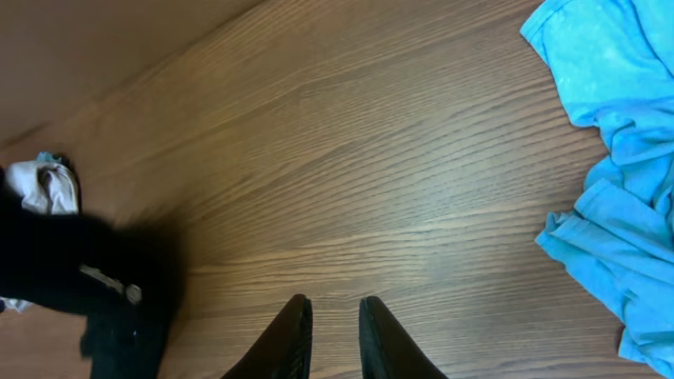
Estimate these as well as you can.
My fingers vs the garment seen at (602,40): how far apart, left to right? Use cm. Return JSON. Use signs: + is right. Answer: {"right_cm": 26.0}
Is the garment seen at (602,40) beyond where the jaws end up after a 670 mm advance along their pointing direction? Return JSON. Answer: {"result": false}
